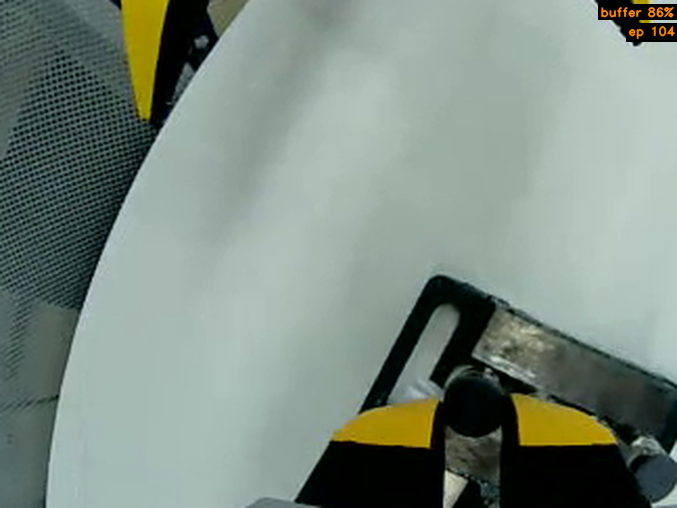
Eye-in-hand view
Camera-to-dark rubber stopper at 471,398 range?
118 mm or so.
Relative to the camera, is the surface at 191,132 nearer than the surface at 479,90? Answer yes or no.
no
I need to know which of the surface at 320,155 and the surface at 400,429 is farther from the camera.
My answer is the surface at 320,155.
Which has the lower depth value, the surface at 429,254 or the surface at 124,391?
The surface at 429,254 is nearer the lens.
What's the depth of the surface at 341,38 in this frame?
Looks like 223 mm.
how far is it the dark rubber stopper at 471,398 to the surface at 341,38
Straight line: 194 mm.
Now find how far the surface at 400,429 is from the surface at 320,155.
About 153 mm.
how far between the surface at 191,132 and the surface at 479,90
Around 164 mm.
